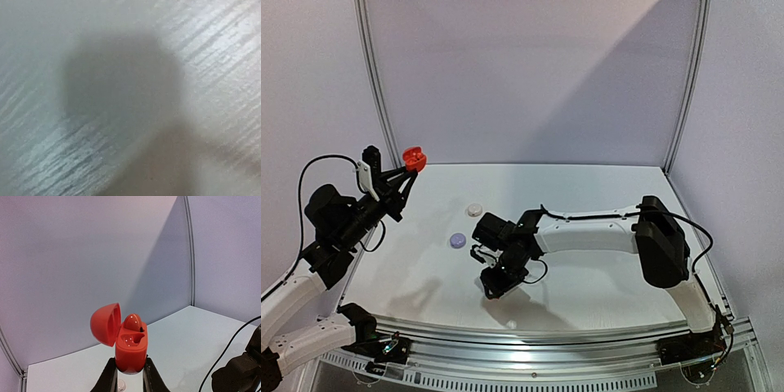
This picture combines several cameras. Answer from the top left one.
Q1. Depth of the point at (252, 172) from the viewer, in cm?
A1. 9.4 centimetres from the camera.

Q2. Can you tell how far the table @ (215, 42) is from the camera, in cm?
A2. Close to 9.2 centimetres.

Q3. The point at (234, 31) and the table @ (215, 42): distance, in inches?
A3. Just about 0.3 inches.

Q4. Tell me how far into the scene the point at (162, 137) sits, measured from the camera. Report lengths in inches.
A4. The point at (162, 137) sits about 3.8 inches away.

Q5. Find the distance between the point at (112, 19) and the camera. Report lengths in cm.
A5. The point at (112, 19) sits about 9.6 centimetres away.

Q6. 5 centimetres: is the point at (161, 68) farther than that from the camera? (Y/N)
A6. Y

